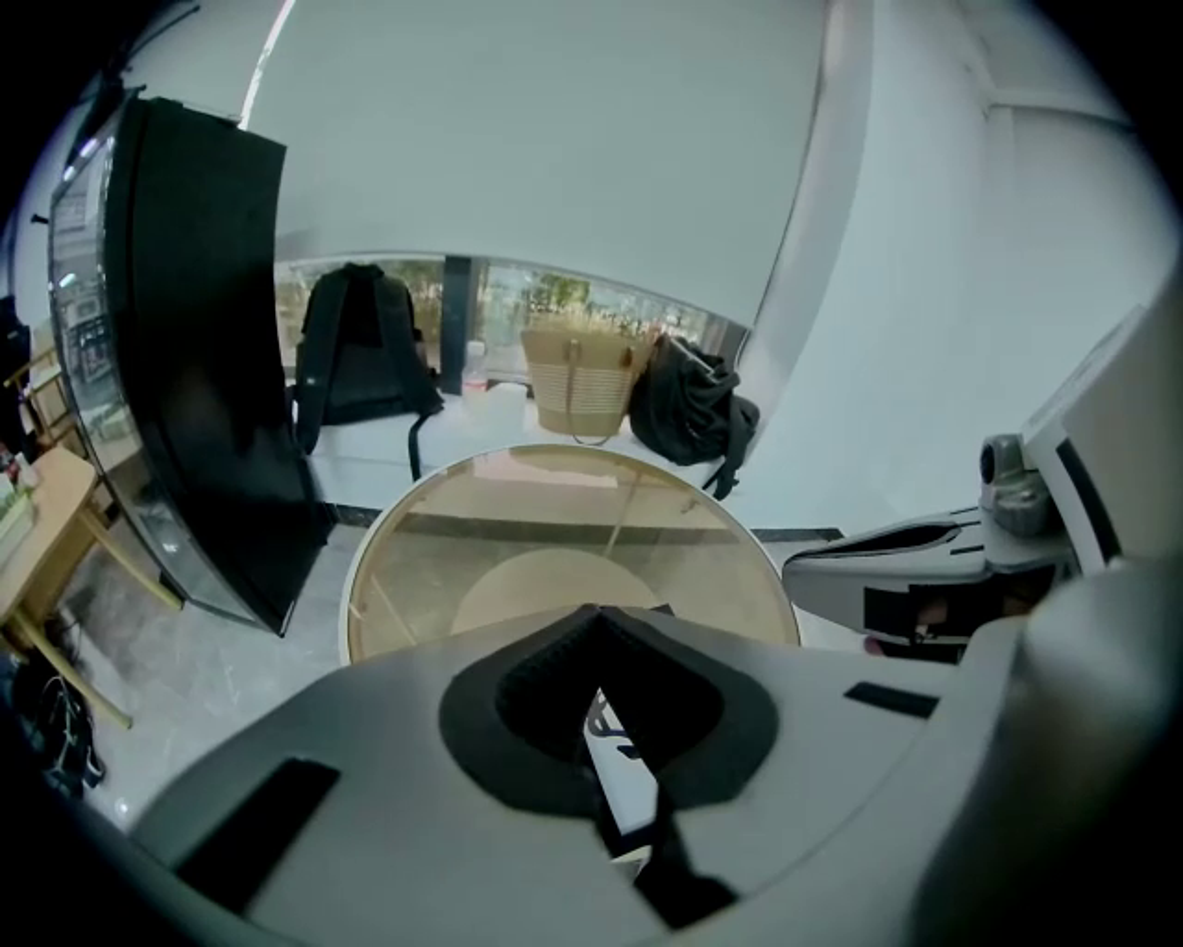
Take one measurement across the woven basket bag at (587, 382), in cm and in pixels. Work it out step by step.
True size ≈ 26.6 cm
Opposite edges: (527, 375), (632, 388)
Size in pixels = √((632 − 527)² + (388 − 375)²) = 106 px
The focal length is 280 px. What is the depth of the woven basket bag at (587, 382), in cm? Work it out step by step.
Distance = focal length × true size / size in pixels = 280 × 26.6 / 106 = 70.3 cm
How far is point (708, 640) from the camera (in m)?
0.07
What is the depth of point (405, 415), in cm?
61.0
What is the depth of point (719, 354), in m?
0.93
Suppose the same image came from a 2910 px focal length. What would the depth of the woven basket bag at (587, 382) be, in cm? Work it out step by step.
Distance = focal length × true size / size in pixels = 2910 × 26.6 / 106 = 730.2 cm
